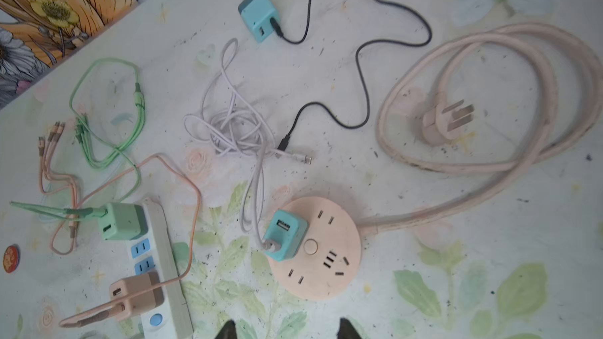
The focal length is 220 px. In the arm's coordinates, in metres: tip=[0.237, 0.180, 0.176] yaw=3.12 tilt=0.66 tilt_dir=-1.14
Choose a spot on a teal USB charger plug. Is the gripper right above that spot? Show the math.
Teal USB charger plug: pixel (256, 9)
Going straight down, the gripper lands at: (329, 272)
Error right in the image ~ -0.087 m
Error up in the image ~ 0.313 m
Image right, in the arm's axes = (cos(yaw), sin(yaw)) = (cos(3.12), sin(3.12)) = (-1.000, 0.022)
Image up, in the arm's axes = (-sin(yaw), cos(yaw)) = (-0.022, -1.000)
Move = error right * image right + error up * image up = -0.087 * (-1.000, 0.022) + 0.313 * (-0.022, -1.000) = (0.080, -0.315) m
Target = tip + move = (0.237, 0.180) + (0.080, -0.315) = (0.317, -0.135) m
Distance to move = sqrt(0.080**2 + (-0.315)**2) = 0.325 m
Lined up (within 0.02 m)? 0.325 >= 0.02, so no
